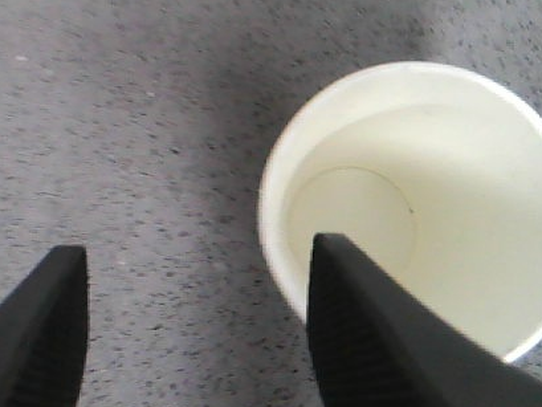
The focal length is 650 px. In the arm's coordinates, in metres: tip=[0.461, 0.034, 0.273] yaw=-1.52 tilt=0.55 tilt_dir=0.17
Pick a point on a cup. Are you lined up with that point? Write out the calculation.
Cup: pixel (423, 206)
Spot straight below the gripper: (215, 249)
Offset right in the image ≈ 0.086 m
Offset up in the image ≈ 0.020 m
Image right, in the arm's axes = (cos(yaw), sin(yaw)) = (cos(-1.52), sin(-1.52)) = (0.051, -0.999)
Image up, in the arm's axes = (-sin(yaw), cos(yaw)) = (0.999, 0.051)
Move = offset right × image right + offset up × image up = 0.086 × (0.051, -0.999) + 0.020 × (0.999, 0.051) = (0.024, -0.085) m
New position = tip + move = (0.461, 0.034) + (0.024, -0.085) = (0.485, -0.051) m
Length of the move = √(0.024² + (-0.085)²) = 0.088 m
Lined up (within 0.02 m)? 0.088 ≥ 0.02, so no
